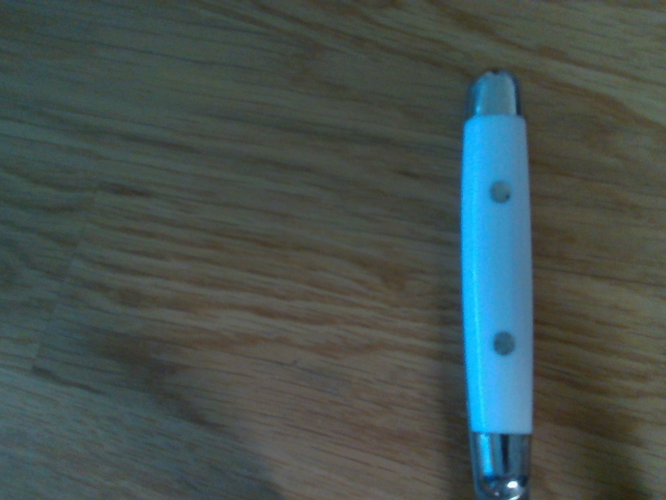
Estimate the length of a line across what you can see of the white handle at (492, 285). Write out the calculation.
True span ~ 1.5 cm
Edges: (462, 286), (532, 285)
Apparent span = sqrt((532 - 462)**2 + (286 - 285)**2) = 70 px
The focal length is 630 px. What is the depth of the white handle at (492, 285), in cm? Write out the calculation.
Depth = focal length * true span / apparent span = 630 * 1.5 / 70 = 13.5 cm
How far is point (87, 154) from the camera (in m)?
0.165
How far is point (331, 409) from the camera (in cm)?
15.3
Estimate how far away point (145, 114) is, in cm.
16.6
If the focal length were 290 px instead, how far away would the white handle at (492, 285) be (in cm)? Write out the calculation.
Depth = focal length * true span / apparent span = 290 * 1.5 / 70 = 6.2 cm
